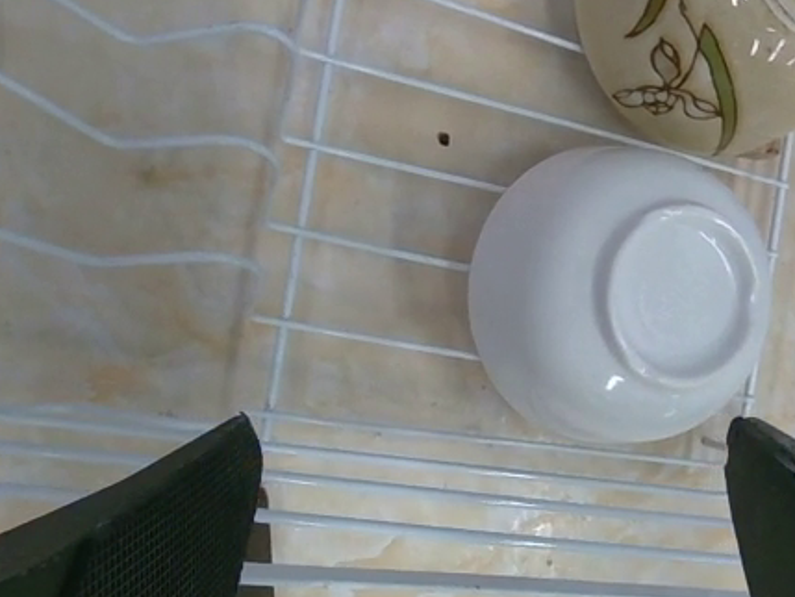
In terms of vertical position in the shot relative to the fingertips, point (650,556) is further down.
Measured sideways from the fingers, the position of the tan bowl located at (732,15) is 7.5 cm to the right.
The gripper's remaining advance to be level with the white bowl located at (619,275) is 9.3 cm.
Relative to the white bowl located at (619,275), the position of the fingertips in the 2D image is lower.
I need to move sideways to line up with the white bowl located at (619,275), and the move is 3.9 cm to the right.
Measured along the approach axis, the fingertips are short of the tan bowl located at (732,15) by 15.9 cm.
